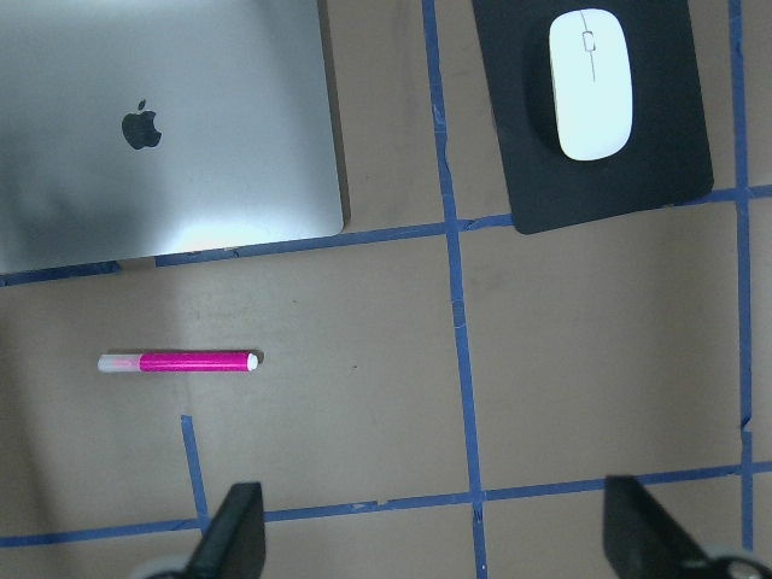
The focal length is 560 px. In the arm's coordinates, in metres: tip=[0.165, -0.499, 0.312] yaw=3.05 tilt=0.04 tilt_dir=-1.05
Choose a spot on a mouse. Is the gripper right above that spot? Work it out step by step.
Mouse: pixel (588, 45)
Where the gripper would land: (412, 327)
Error right in the picture ≈ 0.134 m
Error up in the picture ≈ 0.216 m
Picture right, in the arm's axes = (cos(yaw), sin(yaw)) = (cos(3.05), sin(3.05)) = (-0.996, 0.091)
Picture up, in the arm's axes = (-sin(yaw), cos(yaw)) = (-0.091, -0.996)
Move = error right × picture right + error up × picture up = 0.134 × (-0.996, 0.091) + 0.216 × (-0.091, -0.996) = (-0.153, -0.203) m
Goal = tip + move = (0.165, -0.499) + (-0.153, -0.203) = (0.012, -0.702) m
Distance to move = √((-0.153)² + (-0.203)²) = 0.254 m
Lined up (within 0.02 m)? 0.254 ≥ 0.02, so no
